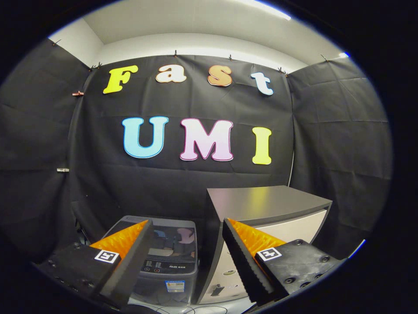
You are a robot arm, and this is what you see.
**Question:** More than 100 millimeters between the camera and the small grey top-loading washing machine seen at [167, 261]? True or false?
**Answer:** true

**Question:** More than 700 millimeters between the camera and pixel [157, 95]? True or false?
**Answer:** true

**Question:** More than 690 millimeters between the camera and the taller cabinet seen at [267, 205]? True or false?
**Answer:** false

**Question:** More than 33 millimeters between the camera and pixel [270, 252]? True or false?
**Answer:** true

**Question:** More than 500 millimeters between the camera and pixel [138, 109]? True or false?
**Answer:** true

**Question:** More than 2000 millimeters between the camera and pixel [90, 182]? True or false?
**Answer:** false

